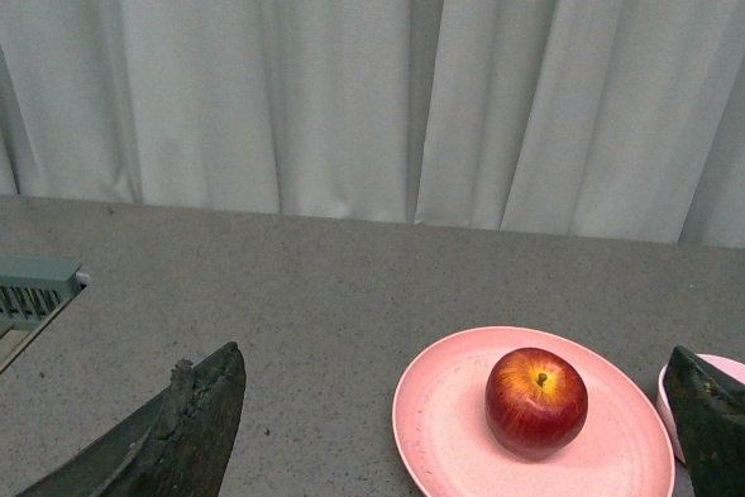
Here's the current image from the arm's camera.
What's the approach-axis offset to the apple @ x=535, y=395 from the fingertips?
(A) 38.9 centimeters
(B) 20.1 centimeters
B
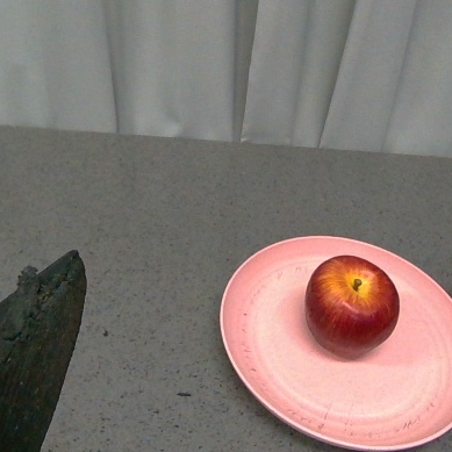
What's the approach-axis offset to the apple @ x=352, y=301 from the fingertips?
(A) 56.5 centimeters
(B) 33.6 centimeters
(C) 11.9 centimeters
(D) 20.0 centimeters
D
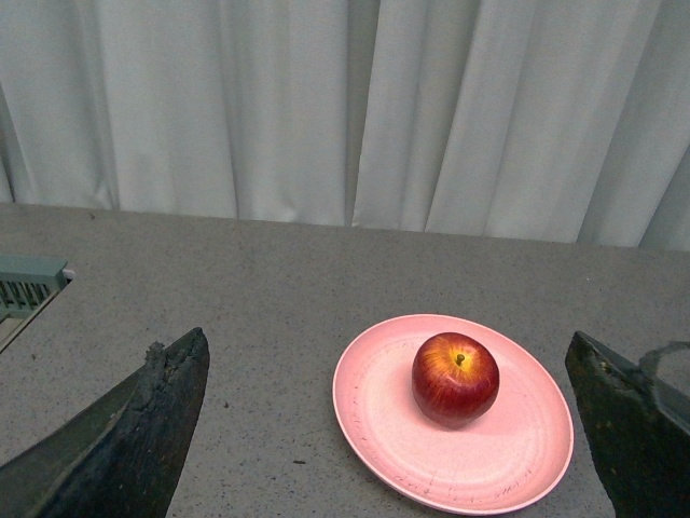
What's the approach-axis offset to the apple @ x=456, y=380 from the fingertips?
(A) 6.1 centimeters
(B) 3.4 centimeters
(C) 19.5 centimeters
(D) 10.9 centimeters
C
